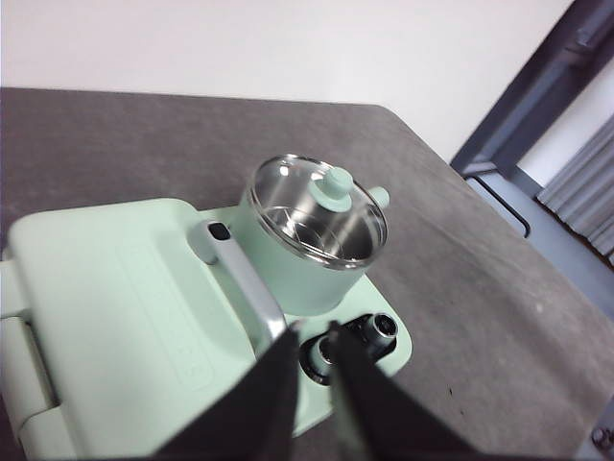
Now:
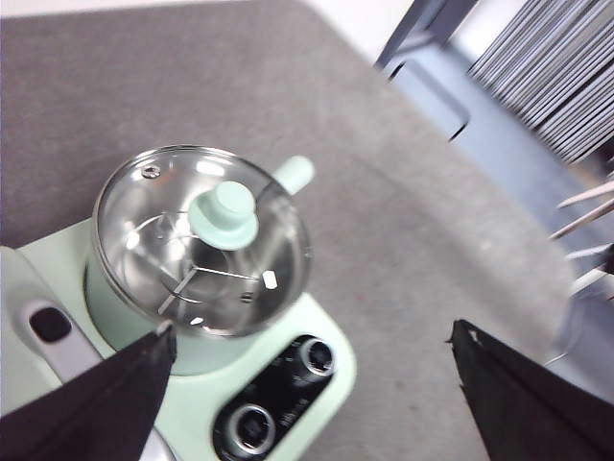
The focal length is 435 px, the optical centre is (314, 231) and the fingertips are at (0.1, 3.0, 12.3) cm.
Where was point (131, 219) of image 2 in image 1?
[269, 197]
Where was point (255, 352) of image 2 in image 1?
[335, 313]
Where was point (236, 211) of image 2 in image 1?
[343, 182]
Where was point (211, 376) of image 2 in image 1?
[305, 317]
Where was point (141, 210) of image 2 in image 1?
[275, 194]
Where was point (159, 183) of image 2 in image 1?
[288, 180]
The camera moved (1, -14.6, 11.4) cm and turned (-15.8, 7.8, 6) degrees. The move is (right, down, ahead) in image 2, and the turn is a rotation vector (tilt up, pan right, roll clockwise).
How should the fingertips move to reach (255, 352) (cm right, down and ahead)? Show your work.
Same point in image 1: (335, 313)
Lens distortion: small
Without the rotation = (335, 313) rotated by (15.8, -7.8, -6) degrees = (278, 193)
Parallax in y = 193 − 352 = -159 px
Pixels from centre = 193 − 231 = -38 px
Depth = (focal length × move down − pixels from centre × move ahead) ÷ parallax = (435 × (-14.6) − (-38) × 11.4) ÷ (-159) = (-6351 − (-433.2)) ÷ (-159) = -5917.8 ÷ (-159) = 37.2 cm
Right of the camera = (x − centre x) × depth ÷ focal length = (255 − 314) × 37.2 ÷ 435 = -5.0 cm
Down from the camera = (y − centre y) × depth ÷ focal length = (352 − 231) × 37.2 ÷ 435 = 10.3 cm
Offset = (right, down, depth) − fingertips = (-5.0, 10.3, 37.2) − (0.1, 3.0, 12.3) = (-5.1, 7.3, 24.9) cm
Would the fingertips close on that exact spot? no
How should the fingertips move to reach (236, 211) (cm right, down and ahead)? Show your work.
Same point in image 1: (343, 182)
Lens distortion: small
Without the rotation = (343, 182) rotated by (15.8, -7.8, -6) degrees = (271, 53)
Parallax in y = 53 − 211 = -158 px
Pixels from centre = 53 − 231 = -178 px
Depth = (focal length × move down − pixels from centre × move ahead) ÷ parallax = (435 × (-14.6) − (-178) × 11.4) ÷ (-158) = (-6351 − (-2029.2)) ÷ (-158) = -4321.8 ÷ (-158) = 27.4 cm
Right of the camera = (x − centre x) × depth ÷ focal length = (236 − 314) × 27.4 ÷ 435 = -4.9 cm
Down from the camera = (y − centre y) × depth ÷ focal length = (211 − 231) × 27.4 ÷ 435 = -1.3 cm
Offset = (right, down, depth) − fingertips = (-4.9, -1.3, 27.4) − (0.1, 3.0, 12.3) = (-5.0, -4.3, 15.1) cm
Would the fingertips close on that exact spot? no
